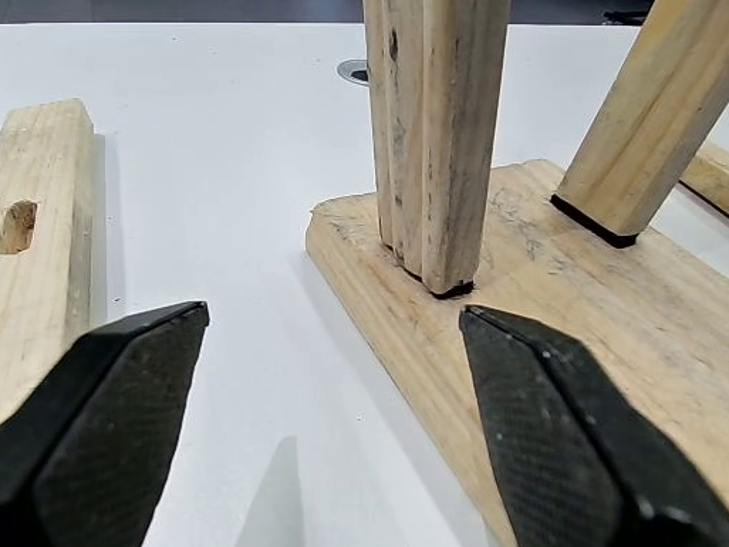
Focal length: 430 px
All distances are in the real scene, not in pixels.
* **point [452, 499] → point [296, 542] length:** 0.048 m
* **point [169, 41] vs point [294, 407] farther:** point [169, 41]
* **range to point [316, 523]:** 0.119 m
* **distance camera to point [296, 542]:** 0.115 m
